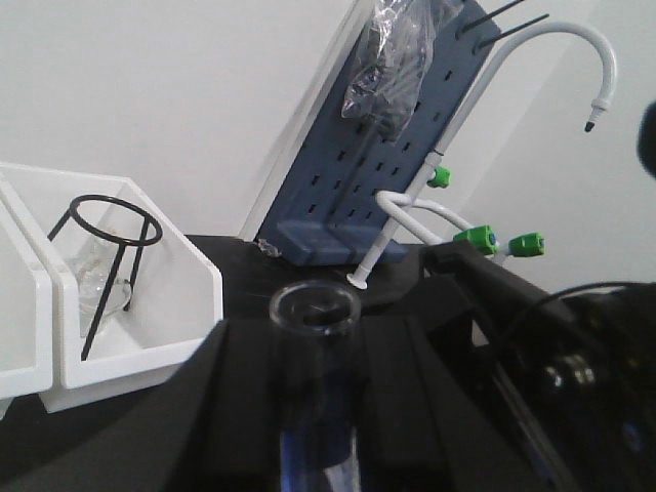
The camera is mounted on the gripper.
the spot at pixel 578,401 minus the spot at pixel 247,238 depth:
-0.689 m.
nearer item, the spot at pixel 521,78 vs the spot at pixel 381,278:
The spot at pixel 381,278.
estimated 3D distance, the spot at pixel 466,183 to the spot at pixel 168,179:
0.952 m.
